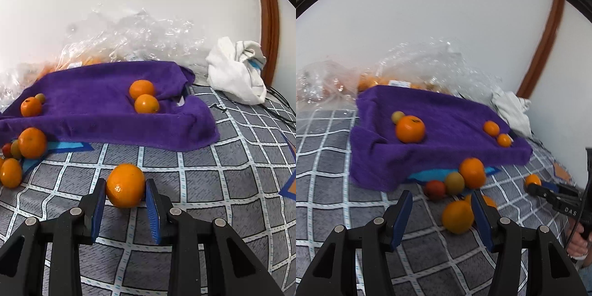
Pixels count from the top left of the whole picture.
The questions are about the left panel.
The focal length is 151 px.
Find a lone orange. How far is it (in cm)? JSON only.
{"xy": [125, 185], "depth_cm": 10.5}
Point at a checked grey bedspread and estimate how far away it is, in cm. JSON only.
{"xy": [208, 186], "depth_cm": 12.2}
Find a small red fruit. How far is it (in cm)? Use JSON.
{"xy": [7, 150], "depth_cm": 17.5}
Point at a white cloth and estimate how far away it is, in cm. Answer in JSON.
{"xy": [235, 76], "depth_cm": 18.5}
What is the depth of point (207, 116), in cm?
14.7
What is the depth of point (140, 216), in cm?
11.4
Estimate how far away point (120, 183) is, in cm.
10.6
